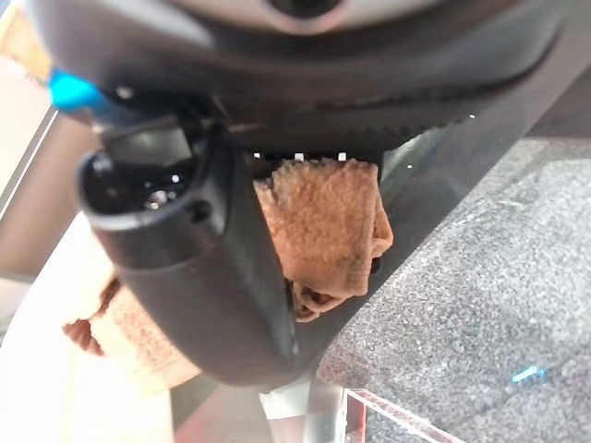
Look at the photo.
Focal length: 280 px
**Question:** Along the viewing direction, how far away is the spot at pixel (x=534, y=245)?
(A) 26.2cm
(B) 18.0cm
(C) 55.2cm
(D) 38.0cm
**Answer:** D

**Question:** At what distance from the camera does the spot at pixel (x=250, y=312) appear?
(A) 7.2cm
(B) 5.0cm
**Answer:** A

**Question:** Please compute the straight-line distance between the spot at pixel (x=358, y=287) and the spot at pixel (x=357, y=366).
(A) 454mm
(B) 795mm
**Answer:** A

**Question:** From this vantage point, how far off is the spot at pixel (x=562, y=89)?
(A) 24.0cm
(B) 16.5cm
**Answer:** B

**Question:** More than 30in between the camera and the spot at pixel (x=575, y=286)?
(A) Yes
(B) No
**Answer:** B

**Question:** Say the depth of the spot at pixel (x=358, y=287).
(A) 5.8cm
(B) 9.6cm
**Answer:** B

